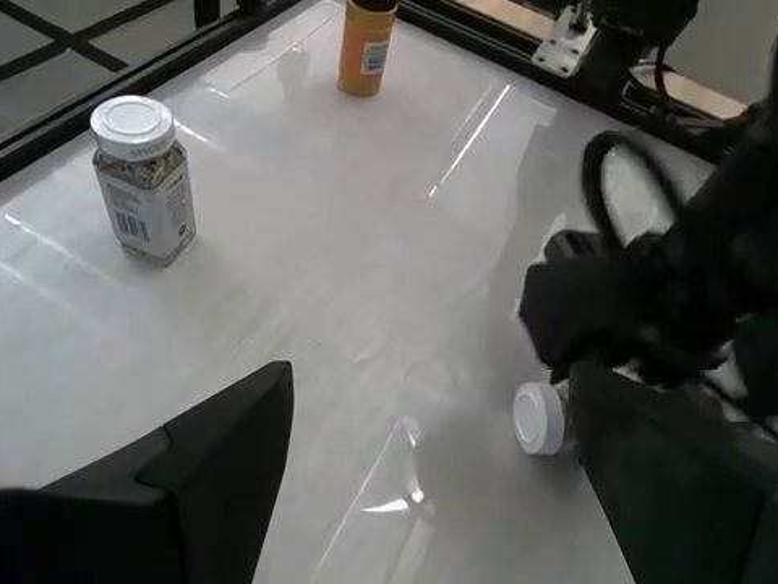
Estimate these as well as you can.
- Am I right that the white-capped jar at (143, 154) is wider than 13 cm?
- nope
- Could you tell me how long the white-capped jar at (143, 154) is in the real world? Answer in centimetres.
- 11.3 cm
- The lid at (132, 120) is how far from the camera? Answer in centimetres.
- 30.4 cm
